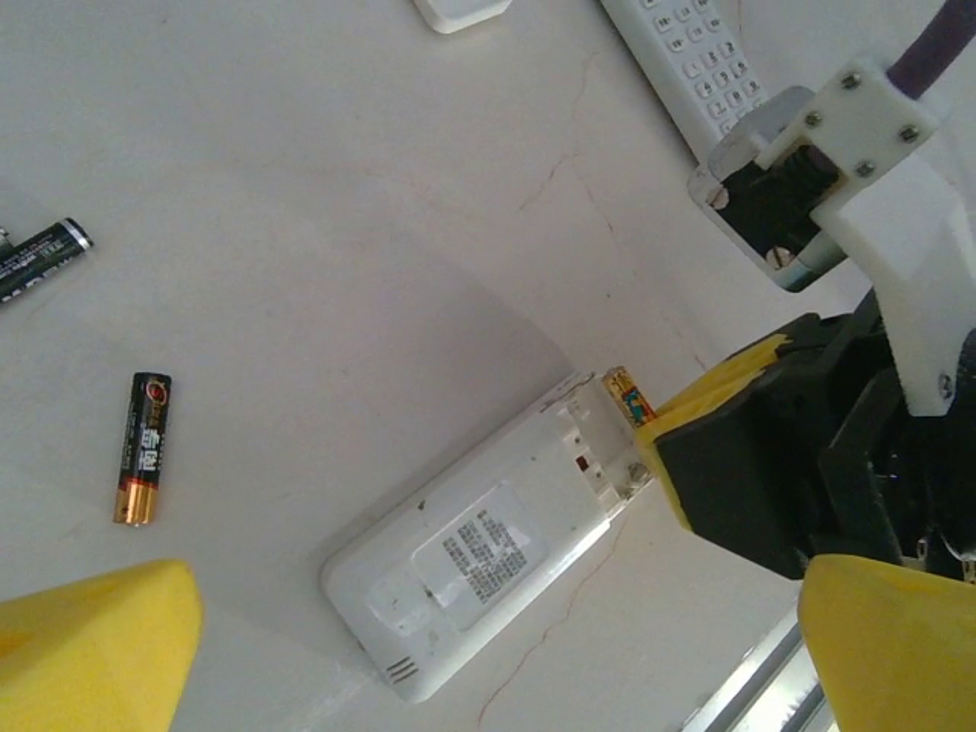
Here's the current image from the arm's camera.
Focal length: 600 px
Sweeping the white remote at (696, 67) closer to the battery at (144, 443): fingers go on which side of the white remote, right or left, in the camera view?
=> Right.
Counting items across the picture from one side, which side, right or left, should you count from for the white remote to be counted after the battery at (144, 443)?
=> Left.
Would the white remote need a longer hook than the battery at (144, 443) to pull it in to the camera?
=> Yes.
